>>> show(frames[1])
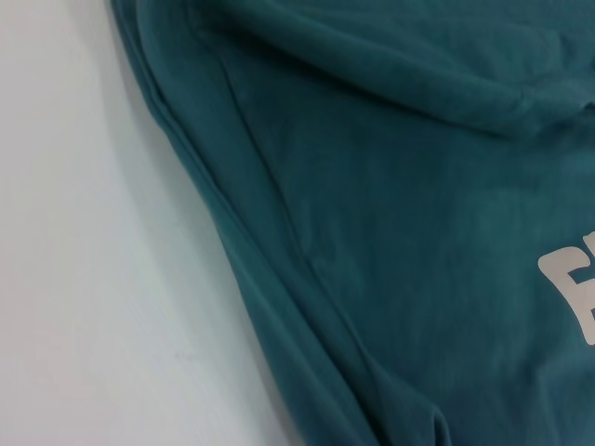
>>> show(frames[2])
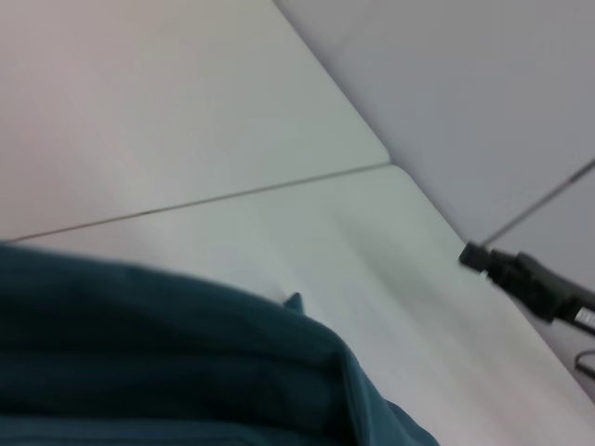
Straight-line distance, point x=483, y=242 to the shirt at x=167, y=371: 0.541 m.
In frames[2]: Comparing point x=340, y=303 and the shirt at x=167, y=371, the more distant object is point x=340, y=303.
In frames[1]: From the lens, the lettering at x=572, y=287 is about 0.277 m away.
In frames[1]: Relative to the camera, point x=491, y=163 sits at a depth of 0.287 m.
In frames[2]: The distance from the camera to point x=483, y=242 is 0.782 m.
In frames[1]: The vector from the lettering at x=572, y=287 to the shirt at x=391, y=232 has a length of 0.103 m.
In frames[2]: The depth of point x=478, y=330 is 0.684 m.
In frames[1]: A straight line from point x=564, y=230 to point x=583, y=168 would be 0.050 m long.
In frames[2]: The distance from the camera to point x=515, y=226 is 0.748 m.
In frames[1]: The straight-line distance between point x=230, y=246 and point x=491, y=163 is 0.151 m.
